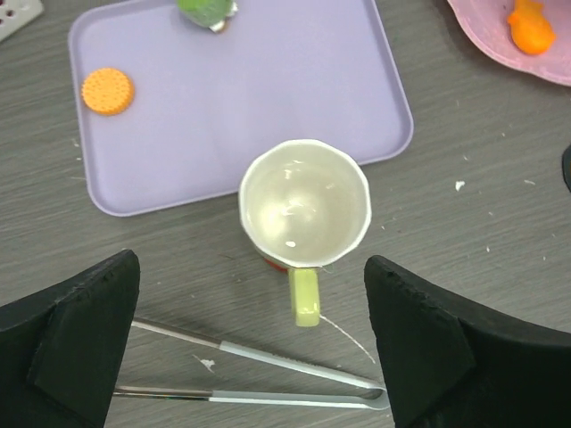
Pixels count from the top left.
Set the gripper width for the orange biscuit @ (107, 90): how wide is it? Use a full sentence.
From the image, the width of the orange biscuit @ (107, 90) is estimated at 51 mm.

distance the orange biscuit @ (107, 90) and the mug @ (304, 198)
Use a full sentence.
The segment joining the orange biscuit @ (107, 90) and the mug @ (304, 198) has a length of 216 mm.

